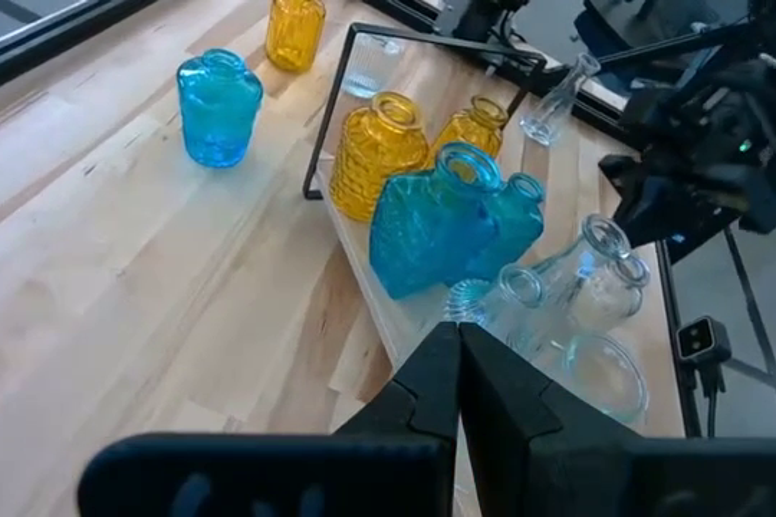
From the camera's spot, on which side of the amber vase near (382,150) should I tell someone to look for the teal-blue vase near (220,88), right or left?
A. right
B. left
B
If a divider is placed between the amber vase near (382,150) and the teal-blue vase near (220,88), on which side of it in the image does the amber vase near (382,150) end up, right or left?
A. left
B. right
B
